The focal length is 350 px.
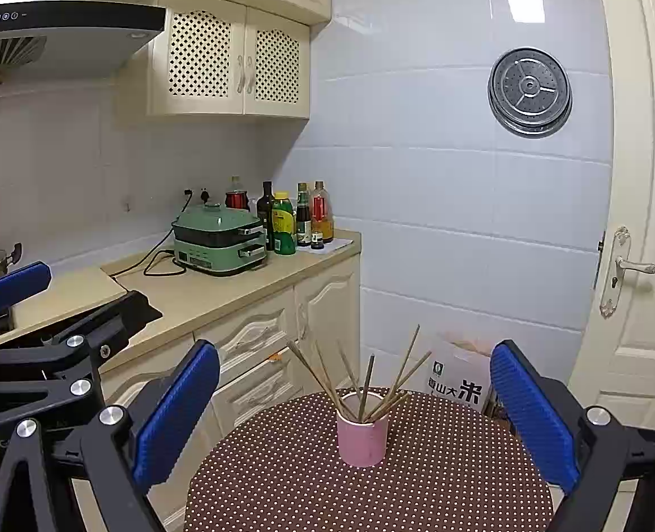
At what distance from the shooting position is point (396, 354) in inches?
58.02

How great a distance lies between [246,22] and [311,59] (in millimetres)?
374

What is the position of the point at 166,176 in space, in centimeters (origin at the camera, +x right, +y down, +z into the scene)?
(-64.0, -34.2, 124.2)

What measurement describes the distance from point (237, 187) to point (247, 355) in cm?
70.7

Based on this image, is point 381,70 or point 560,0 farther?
point 381,70

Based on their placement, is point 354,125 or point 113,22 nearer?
point 113,22

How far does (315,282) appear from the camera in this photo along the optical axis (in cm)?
122.5

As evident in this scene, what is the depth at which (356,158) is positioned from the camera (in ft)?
4.35

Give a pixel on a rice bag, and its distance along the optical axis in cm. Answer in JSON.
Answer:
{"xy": [459, 376], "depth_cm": 112.9}

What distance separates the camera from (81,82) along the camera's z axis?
0.86m

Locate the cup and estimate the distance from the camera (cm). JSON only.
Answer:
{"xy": [361, 440], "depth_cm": 47.4}

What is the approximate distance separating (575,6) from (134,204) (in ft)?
5.57

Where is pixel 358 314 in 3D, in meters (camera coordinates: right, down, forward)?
(0.137, 0.212, 1.526)

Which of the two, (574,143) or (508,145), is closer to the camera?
(574,143)

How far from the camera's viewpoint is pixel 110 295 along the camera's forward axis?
76.2 centimetres

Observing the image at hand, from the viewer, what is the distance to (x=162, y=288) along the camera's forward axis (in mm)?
1004

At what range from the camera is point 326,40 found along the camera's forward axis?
1.24 m

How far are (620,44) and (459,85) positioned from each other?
583mm

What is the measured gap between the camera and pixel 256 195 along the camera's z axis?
64.05 inches
